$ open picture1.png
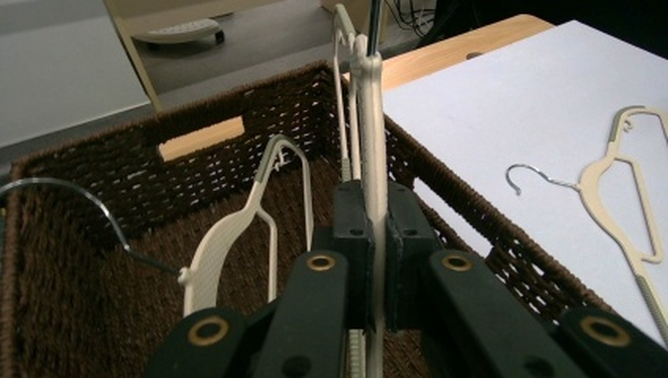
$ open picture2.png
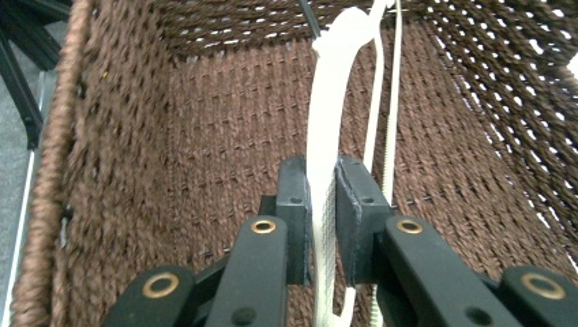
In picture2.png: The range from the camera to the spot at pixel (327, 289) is 9.5 cm.
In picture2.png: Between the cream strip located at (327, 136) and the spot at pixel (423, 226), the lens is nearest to the spot at pixel (423, 226).
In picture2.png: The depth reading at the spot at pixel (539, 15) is 18.7 cm.
